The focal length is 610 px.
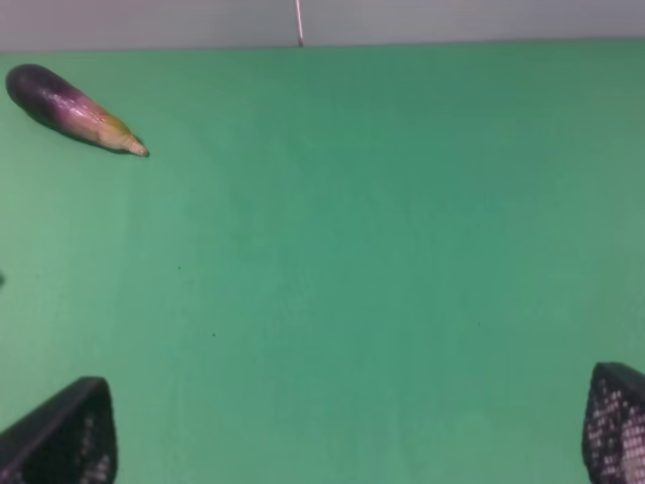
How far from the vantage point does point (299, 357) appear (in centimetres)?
41.6

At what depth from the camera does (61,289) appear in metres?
0.463

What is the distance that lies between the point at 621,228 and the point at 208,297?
12.56 inches

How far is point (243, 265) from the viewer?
47.0 cm

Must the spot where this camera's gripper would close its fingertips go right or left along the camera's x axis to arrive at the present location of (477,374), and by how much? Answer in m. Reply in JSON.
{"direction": "right", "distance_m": 0.097}

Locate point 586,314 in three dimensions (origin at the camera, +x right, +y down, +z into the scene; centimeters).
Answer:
(18.1, 4.9, 42.8)

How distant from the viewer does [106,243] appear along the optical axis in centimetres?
49.1

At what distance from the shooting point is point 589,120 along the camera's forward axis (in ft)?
1.839

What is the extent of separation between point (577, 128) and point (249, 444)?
0.395 meters

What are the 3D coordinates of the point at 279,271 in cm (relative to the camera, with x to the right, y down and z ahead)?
(-3.4, 2.2, 46.4)

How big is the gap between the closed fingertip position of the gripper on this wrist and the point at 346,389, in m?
0.287

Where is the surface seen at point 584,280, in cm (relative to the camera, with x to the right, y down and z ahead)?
(18.7, 2.7, 44.6)

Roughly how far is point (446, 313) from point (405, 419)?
0.086m

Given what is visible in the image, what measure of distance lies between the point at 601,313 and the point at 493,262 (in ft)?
0.262

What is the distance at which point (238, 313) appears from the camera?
17.37 inches

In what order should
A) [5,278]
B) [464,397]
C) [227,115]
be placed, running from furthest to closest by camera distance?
[227,115] > [5,278] > [464,397]

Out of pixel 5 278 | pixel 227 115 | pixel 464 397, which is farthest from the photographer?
pixel 227 115

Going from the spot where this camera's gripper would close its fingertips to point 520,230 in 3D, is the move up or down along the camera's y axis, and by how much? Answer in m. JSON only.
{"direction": "up", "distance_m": 0.040}

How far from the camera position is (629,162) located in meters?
0.523

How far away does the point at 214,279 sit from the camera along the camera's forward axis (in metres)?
0.462

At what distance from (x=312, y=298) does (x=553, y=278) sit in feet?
0.575

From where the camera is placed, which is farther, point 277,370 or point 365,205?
point 365,205

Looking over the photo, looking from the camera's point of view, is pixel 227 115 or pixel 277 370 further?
pixel 227 115

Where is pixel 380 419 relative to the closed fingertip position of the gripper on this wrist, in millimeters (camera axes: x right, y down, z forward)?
(32, 81, 265)

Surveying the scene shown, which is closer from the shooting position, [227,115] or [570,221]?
[570,221]

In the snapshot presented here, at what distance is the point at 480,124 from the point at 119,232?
330 mm

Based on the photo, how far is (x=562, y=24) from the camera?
0.628m
